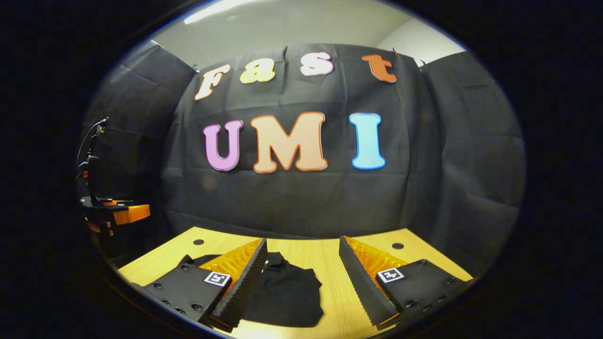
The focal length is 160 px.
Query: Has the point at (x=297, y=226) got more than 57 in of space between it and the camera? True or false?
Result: false
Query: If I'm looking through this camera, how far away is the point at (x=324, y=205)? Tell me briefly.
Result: About 27.6 in.
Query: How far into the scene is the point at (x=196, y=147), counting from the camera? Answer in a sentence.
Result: The point at (x=196, y=147) sits about 30.4 in away.
